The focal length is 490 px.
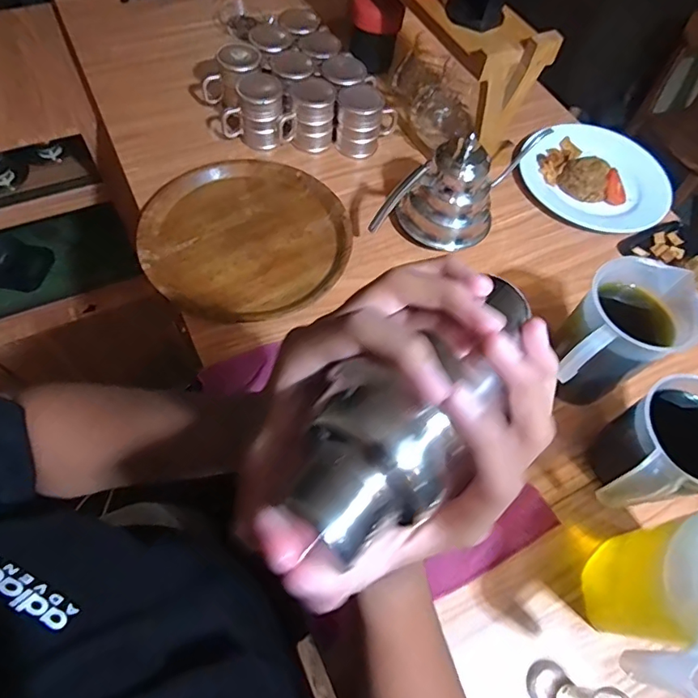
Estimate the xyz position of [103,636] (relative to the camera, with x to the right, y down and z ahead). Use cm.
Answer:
(-11.9, 14.0, 23.6)

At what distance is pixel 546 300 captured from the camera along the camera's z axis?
2.258 feet

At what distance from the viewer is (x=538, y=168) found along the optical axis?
2.668 ft

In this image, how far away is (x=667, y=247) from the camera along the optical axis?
76.2 centimetres

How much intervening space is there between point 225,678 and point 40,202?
97.8cm

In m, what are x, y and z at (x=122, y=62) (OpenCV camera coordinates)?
(-0.418, -0.529, 0.898)

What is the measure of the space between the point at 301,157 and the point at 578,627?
0.755m

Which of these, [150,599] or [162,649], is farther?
[150,599]

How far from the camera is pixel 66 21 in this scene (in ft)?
3.000

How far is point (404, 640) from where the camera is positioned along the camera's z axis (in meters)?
0.329

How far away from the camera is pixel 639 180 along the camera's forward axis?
80.4 cm

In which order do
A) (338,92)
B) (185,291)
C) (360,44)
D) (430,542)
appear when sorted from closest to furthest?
(430,542)
(185,291)
(338,92)
(360,44)

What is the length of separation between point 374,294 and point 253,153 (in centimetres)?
66.7

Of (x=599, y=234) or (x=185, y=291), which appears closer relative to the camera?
(x=185, y=291)

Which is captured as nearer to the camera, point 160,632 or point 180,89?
point 160,632

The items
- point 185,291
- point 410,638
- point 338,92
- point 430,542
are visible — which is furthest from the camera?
point 338,92

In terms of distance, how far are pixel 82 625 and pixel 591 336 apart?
18.78 inches

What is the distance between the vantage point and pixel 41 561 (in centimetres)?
25.2

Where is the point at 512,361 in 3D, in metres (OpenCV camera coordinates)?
(0.071, 0.005, 0.209)

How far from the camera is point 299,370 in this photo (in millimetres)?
233

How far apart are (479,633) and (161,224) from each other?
648mm

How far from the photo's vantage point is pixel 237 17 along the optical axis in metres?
0.930

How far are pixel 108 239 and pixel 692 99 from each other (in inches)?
89.95
